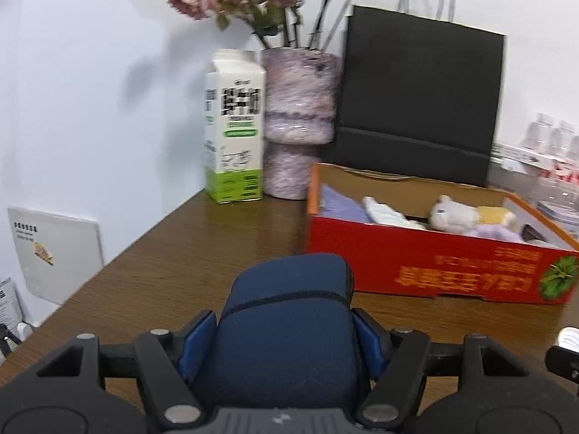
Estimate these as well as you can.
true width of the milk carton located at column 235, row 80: 8.4 centimeters
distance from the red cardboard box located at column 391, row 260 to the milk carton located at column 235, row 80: 32.7 centimeters
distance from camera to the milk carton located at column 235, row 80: 44.1 centimeters
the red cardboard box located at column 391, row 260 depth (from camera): 28.9 centimeters
